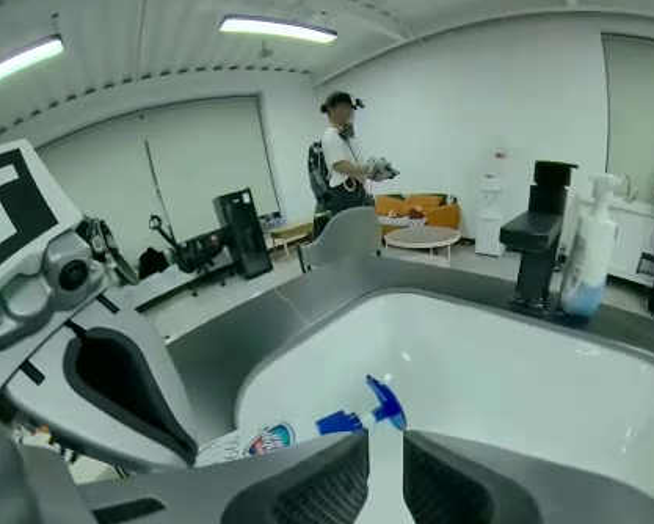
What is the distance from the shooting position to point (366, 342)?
1.091ft

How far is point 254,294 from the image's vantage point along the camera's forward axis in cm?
280.2

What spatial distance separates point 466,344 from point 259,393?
0.276 meters

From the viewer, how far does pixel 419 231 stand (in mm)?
2112

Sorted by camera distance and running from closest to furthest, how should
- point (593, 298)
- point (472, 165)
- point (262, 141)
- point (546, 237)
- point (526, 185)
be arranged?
point (546, 237), point (593, 298), point (526, 185), point (472, 165), point (262, 141)

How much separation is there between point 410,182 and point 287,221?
7.320ft

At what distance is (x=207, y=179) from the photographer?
149.85 inches

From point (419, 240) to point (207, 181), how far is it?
137.82 inches

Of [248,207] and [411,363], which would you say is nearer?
[411,363]

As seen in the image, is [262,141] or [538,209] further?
[262,141]

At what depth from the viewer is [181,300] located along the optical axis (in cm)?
318.3

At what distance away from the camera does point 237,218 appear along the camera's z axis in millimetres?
3098

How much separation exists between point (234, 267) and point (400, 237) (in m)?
2.583

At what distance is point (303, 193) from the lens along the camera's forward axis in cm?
450.3

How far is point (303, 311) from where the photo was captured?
367mm

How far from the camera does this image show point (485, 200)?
2458 mm

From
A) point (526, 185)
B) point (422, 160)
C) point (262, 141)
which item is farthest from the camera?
point (262, 141)

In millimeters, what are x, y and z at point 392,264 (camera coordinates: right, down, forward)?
(133, 2, 472)

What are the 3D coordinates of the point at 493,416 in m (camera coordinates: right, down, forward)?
(0.213, 0.197, 0.215)

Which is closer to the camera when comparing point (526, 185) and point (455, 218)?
point (526, 185)

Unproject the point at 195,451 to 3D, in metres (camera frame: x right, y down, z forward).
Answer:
(-0.081, 0.099, 0.103)

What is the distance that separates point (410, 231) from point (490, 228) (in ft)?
4.094

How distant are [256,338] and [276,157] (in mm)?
4393
